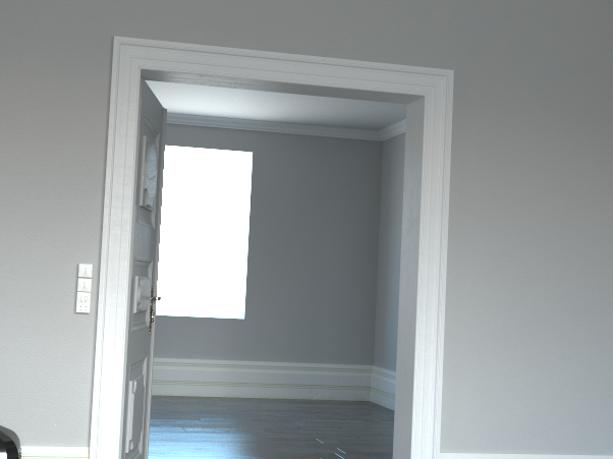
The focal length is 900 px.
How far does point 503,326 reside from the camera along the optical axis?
14.8 feet

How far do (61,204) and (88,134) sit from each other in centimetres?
34

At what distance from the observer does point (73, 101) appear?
157 inches

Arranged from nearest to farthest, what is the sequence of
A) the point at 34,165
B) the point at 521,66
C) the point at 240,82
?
the point at 34,165 → the point at 240,82 → the point at 521,66

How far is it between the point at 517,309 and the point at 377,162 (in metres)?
4.96

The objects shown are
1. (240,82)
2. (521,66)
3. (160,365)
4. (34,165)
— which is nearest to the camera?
(34,165)

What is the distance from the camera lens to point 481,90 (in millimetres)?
4554

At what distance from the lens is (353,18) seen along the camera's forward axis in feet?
14.4

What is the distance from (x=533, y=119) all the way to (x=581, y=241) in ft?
2.16

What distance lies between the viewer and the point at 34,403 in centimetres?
388

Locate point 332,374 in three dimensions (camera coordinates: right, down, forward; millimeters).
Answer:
(255, 1448, 9101)

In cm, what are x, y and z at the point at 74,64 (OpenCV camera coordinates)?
(-104, -75, 400)

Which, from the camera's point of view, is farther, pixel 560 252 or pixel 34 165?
pixel 560 252

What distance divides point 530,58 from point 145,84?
1921 millimetres

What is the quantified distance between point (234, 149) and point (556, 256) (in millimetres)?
4855

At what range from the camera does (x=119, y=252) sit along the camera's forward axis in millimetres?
3998

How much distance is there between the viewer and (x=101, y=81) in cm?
403

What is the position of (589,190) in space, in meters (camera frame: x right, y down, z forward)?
(1.41, -0.19, 4.69)

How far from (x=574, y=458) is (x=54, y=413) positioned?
2535 mm

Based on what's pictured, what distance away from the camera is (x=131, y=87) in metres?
4.05

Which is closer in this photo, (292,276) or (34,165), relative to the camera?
(34,165)

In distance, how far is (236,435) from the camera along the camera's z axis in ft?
21.7

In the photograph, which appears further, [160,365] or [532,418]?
[160,365]
